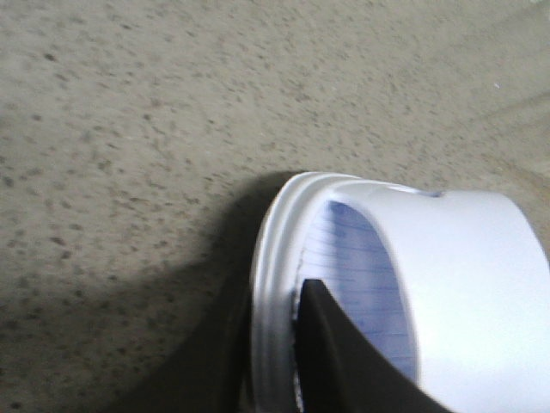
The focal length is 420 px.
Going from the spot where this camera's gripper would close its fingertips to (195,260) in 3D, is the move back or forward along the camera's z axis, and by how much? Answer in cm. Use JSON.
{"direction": "forward", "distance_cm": 2.1}

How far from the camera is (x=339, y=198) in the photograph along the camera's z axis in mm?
134

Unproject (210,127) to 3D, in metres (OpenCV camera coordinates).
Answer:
(-0.024, -0.023, 0.155)

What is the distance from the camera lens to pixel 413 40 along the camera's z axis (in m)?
0.281

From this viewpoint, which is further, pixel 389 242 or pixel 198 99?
pixel 198 99

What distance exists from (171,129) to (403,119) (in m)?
0.152

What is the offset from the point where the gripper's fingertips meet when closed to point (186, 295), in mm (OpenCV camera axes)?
(-27, 0, 17)

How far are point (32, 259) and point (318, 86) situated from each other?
14.2 centimetres

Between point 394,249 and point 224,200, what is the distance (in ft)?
0.202

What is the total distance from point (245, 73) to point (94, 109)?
6.5cm

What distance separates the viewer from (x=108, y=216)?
0.123 meters

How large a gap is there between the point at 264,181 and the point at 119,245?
2.44 inches

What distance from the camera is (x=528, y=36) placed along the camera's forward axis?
1.532 ft

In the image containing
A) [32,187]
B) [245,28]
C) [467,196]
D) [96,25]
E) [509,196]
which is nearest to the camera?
[32,187]

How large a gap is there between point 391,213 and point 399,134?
0.120m

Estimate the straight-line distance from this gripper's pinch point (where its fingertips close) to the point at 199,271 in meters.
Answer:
0.033

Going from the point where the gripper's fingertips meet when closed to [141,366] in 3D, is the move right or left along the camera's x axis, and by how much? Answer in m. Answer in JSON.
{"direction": "left", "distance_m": 0.037}

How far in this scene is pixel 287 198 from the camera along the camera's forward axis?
0.409 ft

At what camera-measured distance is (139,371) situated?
0.389 feet

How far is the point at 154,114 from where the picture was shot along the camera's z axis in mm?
141

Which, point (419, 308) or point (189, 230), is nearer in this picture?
point (419, 308)

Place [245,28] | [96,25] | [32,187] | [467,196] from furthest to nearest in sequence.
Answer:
[245,28]
[467,196]
[96,25]
[32,187]

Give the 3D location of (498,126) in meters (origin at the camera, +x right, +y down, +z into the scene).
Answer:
(0.178, -0.051, 0.343)

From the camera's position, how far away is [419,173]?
245 mm

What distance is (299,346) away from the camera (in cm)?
10.2

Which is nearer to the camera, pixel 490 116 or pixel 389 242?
pixel 389 242

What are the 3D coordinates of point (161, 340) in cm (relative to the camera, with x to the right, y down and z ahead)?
(-3.3, 4.4, 12.5)
